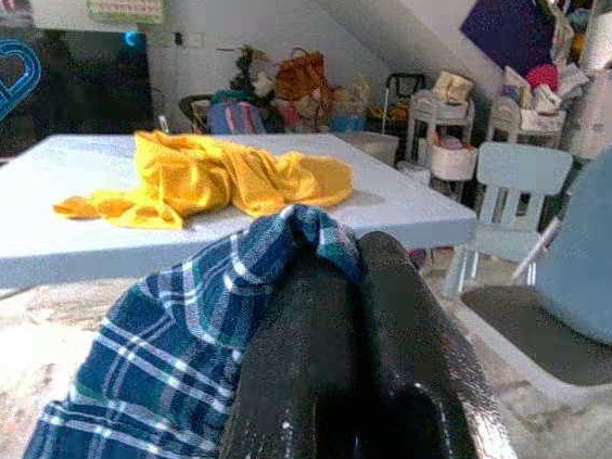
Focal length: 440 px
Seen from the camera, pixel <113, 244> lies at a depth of 51.3cm.
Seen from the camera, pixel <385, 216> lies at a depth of 62.8cm.
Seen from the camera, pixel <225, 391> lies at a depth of 9.4cm.
